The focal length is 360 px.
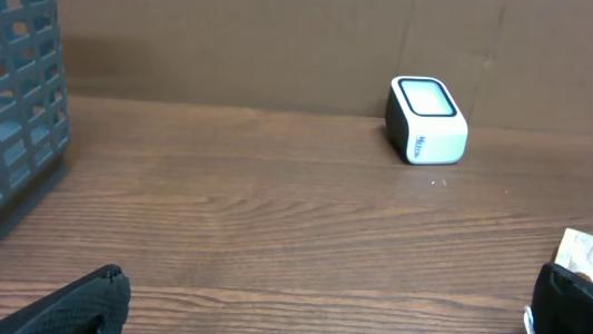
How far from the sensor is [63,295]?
76 millimetres

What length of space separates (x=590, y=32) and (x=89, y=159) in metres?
0.76

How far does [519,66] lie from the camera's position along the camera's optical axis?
0.58m

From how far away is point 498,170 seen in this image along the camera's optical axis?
497 millimetres

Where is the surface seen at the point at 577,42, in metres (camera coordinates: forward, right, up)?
(0.550, 0.462, 0.204)

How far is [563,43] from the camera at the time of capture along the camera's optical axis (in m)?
0.55

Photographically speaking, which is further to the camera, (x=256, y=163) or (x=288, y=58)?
(x=288, y=58)

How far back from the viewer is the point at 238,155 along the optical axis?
0.49 m

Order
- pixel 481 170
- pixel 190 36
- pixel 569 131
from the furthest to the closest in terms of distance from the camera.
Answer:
pixel 569 131, pixel 190 36, pixel 481 170

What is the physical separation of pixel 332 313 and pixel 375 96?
16.57 inches

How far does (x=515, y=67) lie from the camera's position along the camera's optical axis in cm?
57.7

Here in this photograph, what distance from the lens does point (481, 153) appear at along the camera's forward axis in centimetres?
54.1

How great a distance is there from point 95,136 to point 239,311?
0.35 metres

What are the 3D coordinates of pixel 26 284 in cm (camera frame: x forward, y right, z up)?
(29.6, -20.9, -9.1)

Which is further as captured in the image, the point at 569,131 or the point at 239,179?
the point at 569,131

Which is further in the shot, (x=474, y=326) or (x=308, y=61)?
(x=308, y=61)

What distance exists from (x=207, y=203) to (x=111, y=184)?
113mm

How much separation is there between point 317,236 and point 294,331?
0.11 metres

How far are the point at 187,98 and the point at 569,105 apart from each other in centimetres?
67.5

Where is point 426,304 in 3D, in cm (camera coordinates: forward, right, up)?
(29.8, 11.0, -11.6)

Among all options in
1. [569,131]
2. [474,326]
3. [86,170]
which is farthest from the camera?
[569,131]

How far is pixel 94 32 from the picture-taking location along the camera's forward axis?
590 mm

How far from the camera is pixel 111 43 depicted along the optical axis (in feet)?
1.96
